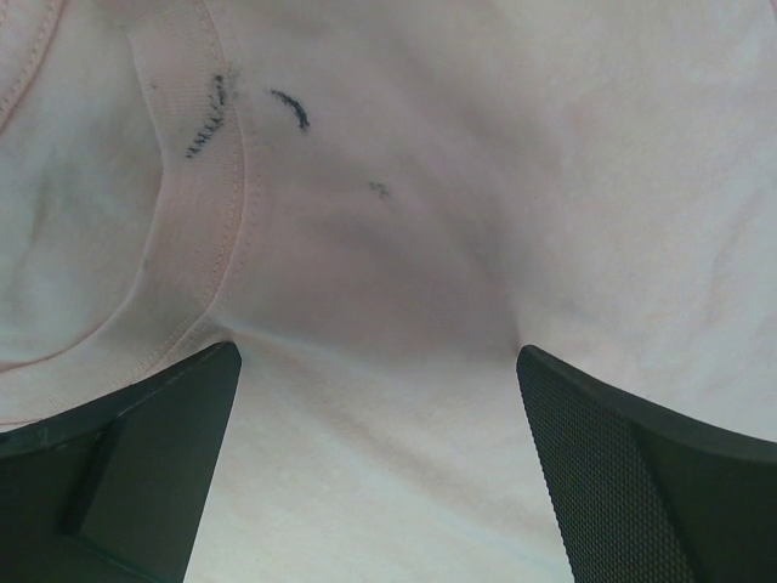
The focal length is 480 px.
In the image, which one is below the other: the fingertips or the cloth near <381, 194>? The fingertips.
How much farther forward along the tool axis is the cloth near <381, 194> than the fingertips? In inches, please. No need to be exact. 1 in.
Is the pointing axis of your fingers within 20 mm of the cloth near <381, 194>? No.
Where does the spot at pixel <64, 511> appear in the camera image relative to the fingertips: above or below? Below.
